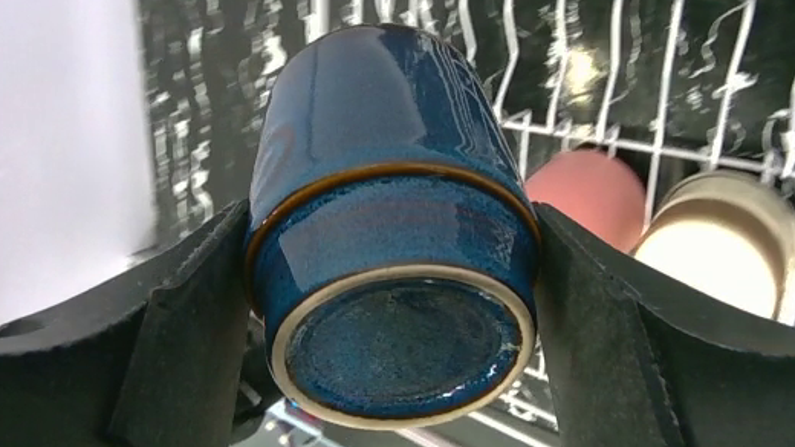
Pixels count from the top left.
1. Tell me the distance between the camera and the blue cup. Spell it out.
ten centimetres
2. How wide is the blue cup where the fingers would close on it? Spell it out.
five centimetres
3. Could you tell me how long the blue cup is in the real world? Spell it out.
nine centimetres
